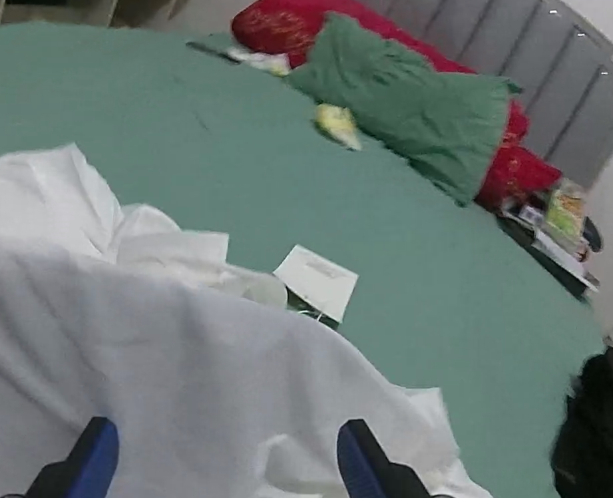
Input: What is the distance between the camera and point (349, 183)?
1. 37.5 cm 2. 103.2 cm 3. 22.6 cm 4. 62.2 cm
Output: 4
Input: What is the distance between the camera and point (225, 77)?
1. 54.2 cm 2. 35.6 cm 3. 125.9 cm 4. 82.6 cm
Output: 4
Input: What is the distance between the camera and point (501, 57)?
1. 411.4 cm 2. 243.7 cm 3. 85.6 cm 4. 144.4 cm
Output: 4
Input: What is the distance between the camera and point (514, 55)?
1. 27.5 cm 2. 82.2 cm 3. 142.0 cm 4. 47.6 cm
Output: 3
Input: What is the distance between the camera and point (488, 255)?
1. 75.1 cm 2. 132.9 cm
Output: 1
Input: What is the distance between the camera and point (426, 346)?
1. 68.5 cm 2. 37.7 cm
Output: 2
